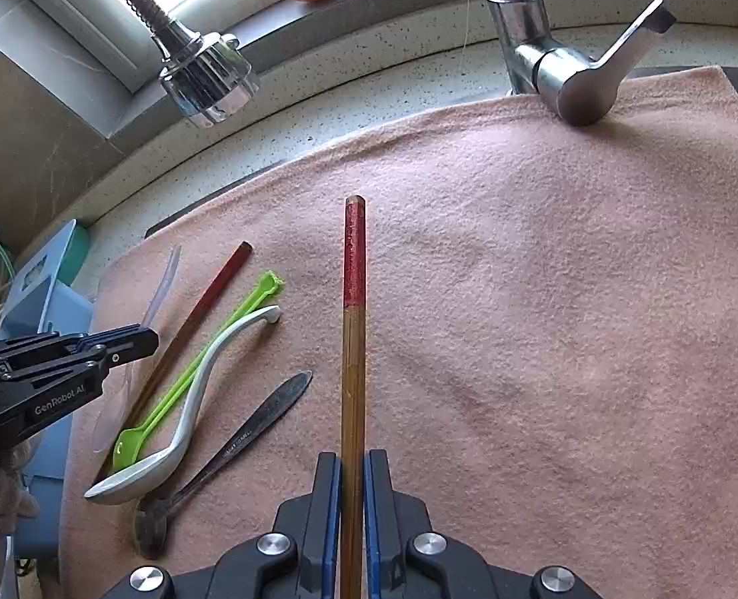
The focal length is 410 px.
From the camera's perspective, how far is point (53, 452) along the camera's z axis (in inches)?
9.84

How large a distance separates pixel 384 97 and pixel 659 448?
0.346 meters

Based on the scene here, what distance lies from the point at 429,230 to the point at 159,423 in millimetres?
197

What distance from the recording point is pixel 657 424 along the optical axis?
123 mm

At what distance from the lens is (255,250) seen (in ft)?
0.835

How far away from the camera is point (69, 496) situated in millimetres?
232

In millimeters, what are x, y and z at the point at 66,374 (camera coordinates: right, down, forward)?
(-157, 33, 170)

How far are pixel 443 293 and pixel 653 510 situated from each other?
0.130 metres

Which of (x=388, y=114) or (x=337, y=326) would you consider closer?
(x=337, y=326)

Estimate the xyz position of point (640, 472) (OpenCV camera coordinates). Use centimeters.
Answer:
(10.2, 6.0, 11.8)

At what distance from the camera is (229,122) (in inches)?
16.23

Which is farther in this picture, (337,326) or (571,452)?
(337,326)

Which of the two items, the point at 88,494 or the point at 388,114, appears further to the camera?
the point at 388,114

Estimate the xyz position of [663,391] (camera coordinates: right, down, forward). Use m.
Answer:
(0.115, 0.031, 0.127)

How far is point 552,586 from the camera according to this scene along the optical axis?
58 millimetres

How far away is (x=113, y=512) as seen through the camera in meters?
0.211

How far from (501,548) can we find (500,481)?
1.04 inches

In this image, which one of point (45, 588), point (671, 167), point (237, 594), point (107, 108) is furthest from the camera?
point (107, 108)

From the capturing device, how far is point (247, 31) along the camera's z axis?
369 mm

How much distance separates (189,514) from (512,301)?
0.200 meters

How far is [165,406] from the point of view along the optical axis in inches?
8.91

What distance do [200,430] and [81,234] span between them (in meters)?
0.441

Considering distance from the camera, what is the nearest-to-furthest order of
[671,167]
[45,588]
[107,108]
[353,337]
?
[353,337] < [671,167] < [45,588] < [107,108]
